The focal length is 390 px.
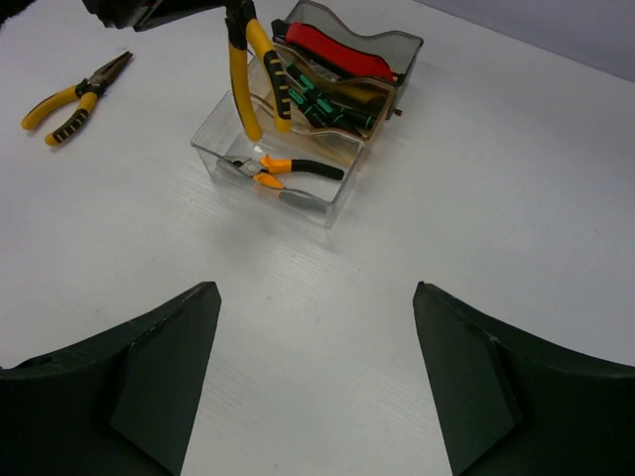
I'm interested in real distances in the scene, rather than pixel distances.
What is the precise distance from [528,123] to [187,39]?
0.46 metres

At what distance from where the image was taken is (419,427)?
1.124ft

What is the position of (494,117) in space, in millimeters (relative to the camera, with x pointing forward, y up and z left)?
(481, 148, -224)

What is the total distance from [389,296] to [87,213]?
33.5 cm

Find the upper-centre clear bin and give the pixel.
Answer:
(213, 140)

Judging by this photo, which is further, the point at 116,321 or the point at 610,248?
the point at 610,248

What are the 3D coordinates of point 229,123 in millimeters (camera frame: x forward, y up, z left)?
(444, 128, 96)

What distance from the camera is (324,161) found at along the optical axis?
451 millimetres

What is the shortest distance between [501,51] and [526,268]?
31.3 centimetres

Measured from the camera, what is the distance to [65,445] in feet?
0.21

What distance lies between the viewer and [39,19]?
0.54m

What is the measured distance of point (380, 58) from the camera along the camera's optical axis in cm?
47.0

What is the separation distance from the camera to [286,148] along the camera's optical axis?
458mm

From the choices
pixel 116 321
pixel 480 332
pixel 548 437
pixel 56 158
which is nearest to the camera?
pixel 548 437

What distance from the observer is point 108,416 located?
7.3cm

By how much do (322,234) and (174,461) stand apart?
32.1 centimetres

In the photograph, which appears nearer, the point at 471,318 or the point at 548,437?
the point at 548,437

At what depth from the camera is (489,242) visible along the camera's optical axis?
414 mm
